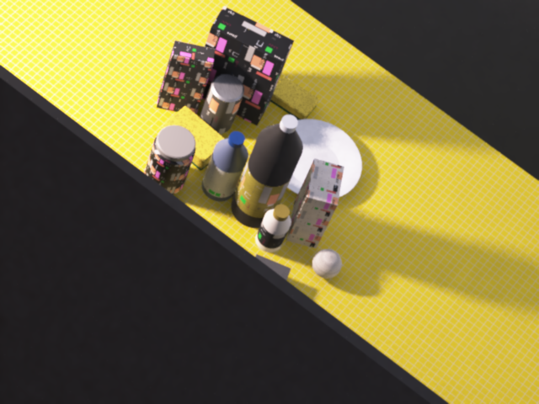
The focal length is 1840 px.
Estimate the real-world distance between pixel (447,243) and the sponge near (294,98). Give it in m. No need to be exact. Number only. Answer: 0.4
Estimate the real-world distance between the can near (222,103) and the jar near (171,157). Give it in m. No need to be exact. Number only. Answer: 0.2
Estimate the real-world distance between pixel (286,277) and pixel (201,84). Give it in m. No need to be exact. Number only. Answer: 0.4
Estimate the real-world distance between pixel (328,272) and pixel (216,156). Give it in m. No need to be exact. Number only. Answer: 0.3
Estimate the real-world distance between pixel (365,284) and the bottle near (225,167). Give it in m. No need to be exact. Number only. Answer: 0.4
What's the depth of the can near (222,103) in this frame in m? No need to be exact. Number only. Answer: 3.6
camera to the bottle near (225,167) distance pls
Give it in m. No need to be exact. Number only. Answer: 3.5
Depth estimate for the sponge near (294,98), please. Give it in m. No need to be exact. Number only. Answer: 3.7
